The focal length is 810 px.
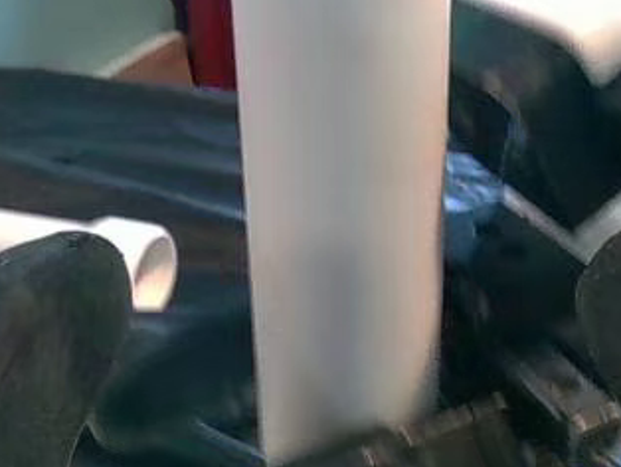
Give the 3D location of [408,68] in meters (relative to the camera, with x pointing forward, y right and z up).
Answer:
(0.130, 0.016, 0.027)

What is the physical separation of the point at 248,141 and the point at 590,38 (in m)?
0.062

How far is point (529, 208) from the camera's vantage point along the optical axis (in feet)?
0.518

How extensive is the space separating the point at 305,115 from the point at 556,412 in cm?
7.1

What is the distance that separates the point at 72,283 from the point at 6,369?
0.016 metres

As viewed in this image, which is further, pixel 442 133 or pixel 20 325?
pixel 442 133

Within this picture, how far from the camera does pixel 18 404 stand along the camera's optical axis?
0.071 meters

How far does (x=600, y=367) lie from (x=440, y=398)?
67mm

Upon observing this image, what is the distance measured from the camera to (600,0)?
14.0 cm

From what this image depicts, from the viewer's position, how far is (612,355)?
0.317ft

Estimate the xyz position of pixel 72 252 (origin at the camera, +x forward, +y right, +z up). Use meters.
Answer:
(0.088, -0.026, -0.002)

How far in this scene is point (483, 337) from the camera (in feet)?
0.535

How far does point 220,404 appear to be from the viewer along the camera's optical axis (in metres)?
0.188

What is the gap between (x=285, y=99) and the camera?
0.133 m

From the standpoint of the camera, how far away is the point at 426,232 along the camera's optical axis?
0.482ft

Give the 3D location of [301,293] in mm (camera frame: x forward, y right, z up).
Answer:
(148, -2, -11)

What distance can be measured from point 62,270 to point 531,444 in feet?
0.337

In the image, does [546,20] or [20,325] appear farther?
[546,20]

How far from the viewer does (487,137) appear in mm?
152
